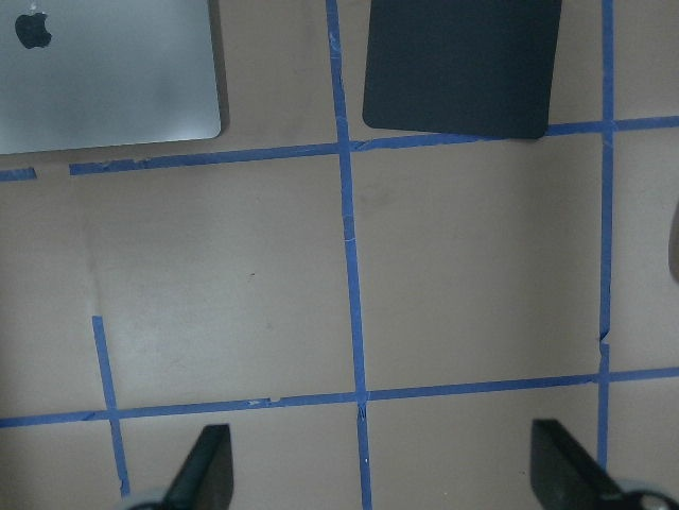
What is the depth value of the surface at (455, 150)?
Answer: 44.8 cm.
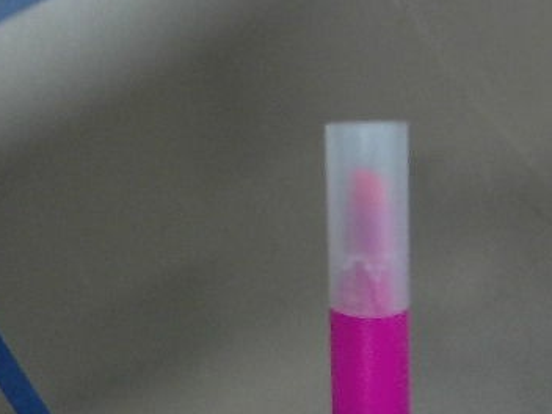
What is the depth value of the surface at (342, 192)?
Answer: 13.6 cm.
